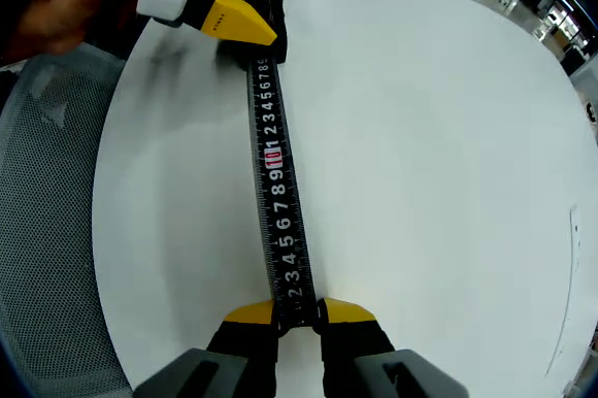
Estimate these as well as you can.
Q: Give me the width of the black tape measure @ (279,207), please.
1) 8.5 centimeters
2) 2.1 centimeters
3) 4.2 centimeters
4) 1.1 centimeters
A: 2
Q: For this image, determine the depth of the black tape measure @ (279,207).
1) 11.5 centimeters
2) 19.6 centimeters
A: 1
